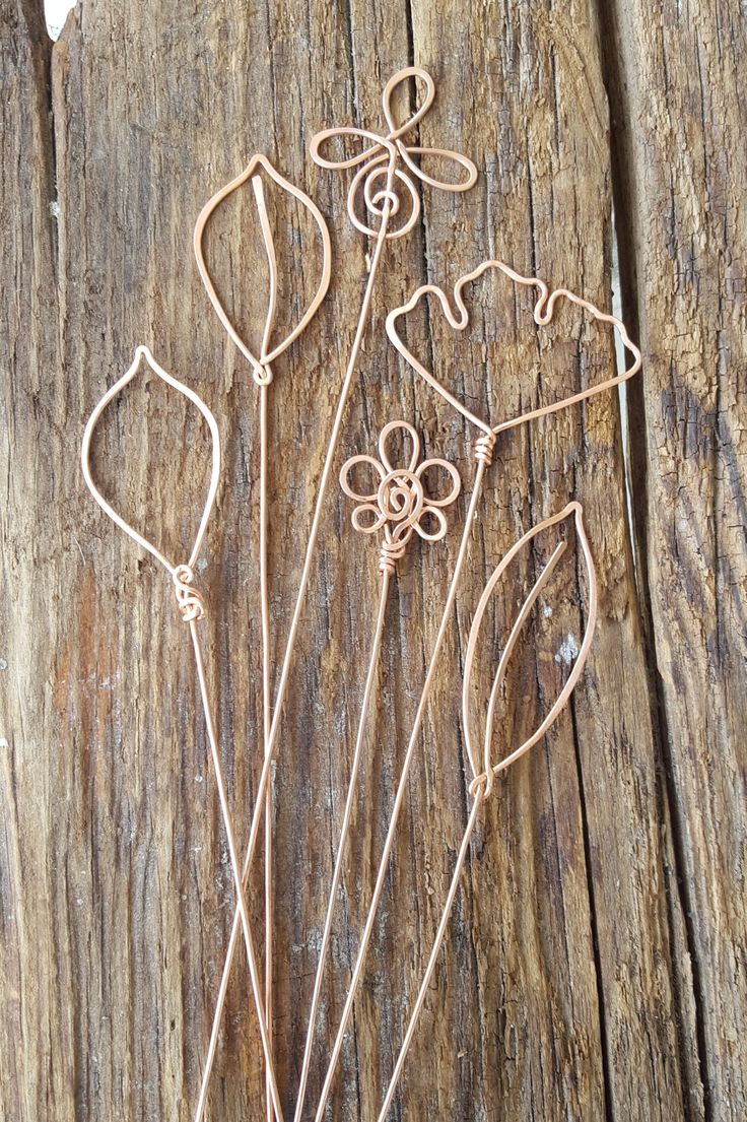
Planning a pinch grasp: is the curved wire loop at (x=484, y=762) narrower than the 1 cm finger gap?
no
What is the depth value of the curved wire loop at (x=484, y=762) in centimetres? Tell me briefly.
33.9 cm, roughly.
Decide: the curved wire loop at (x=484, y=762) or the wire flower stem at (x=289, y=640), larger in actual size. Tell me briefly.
The wire flower stem, by longest dimension.
